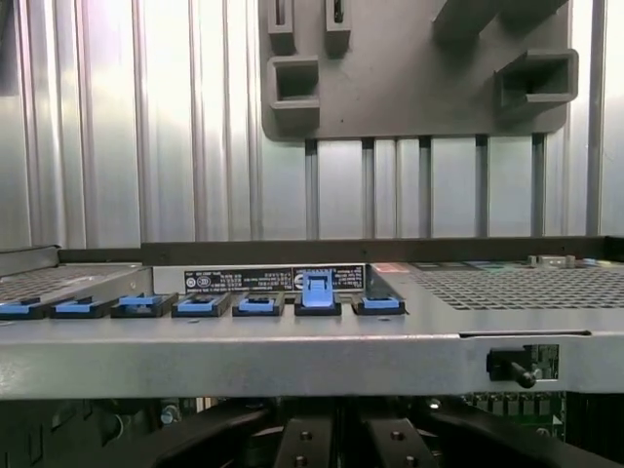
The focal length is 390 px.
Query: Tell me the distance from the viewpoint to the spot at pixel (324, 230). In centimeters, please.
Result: 27.1 centimeters
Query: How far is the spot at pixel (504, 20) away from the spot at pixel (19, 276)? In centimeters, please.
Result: 34.5 centimeters
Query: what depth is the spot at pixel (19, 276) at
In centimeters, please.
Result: 21.7 centimeters
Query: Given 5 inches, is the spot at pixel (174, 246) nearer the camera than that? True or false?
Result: False
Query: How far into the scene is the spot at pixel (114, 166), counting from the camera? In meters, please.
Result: 0.270 meters
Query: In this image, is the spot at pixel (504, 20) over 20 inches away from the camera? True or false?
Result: False
